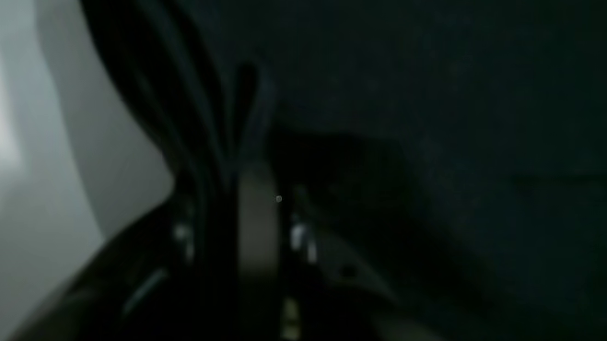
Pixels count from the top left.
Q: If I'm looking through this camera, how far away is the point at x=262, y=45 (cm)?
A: Around 12.7 cm.
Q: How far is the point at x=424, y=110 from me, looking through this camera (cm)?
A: It's 14.3 cm away.
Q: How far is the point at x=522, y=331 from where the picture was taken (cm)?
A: Close to 14.3 cm.
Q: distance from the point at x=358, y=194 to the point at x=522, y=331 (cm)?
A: Looks like 5.9 cm.
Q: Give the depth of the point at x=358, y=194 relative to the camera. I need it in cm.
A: Its depth is about 13.2 cm.
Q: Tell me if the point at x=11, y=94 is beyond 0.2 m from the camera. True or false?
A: false
